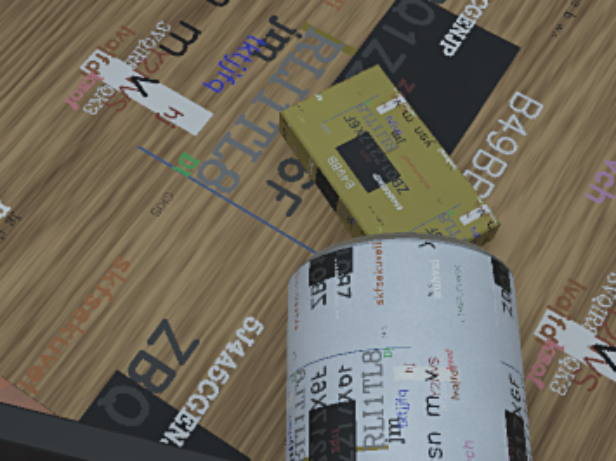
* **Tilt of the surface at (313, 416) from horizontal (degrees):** 56 deg
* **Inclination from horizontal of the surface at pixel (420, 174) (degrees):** 0 deg
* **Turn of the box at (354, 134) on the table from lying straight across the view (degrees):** 58 deg
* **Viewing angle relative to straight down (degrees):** 26 deg
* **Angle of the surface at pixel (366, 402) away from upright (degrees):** 65 deg
